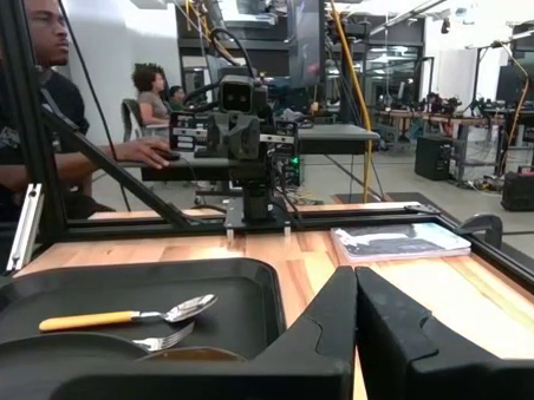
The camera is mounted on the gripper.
1. Relative to the hand, does the fork at (x=167, y=341) fall on the left or right? Return JSON.
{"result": "left"}
2. Relative to the hand, does the tray at (x=241, y=325) fall on the left or right? Return JSON.
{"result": "left"}
3. What's the range from the camera to the fork at (x=167, y=341)? [inches] Return JSON.
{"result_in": 16.2}
4. find the forward offset of the tray at (x=241, y=325) from the fingertips along the gripper's pointing direction
[inches] Return JSON.
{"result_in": 10.9}
5. In the picture from the camera on the wrist, what's the up/down difference between the tray at (x=241, y=325) and the gripper's direction line? [inches] Return JSON. Use signs: + is up.
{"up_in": -8.8}
